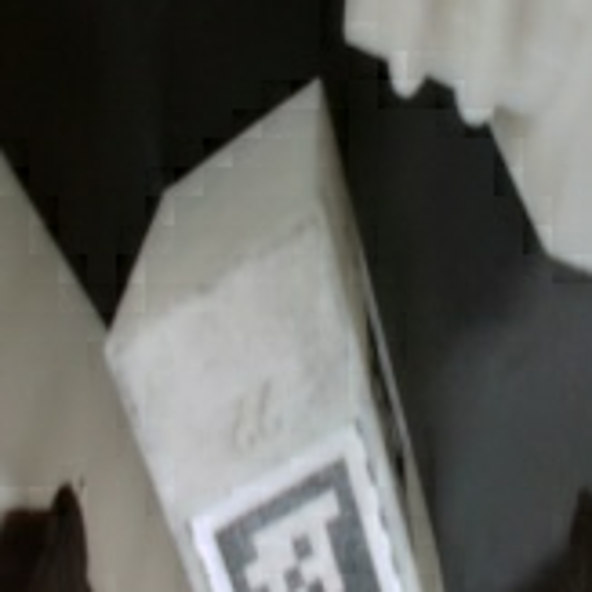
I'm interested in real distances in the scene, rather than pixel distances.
- Distance between the spot at (x=223, y=390) and the spot at (x=45, y=546) please
- 2 centimetres
- From the spot at (x=401, y=85), how far is the spot at (x=252, y=423)?
- 3 centimetres
- Depth estimate for the spot at (x=252, y=423), please.
- 8 centimetres
- Less than 10 centimetres between the lens and the spot at (x=223, y=390)? True or false?
- True
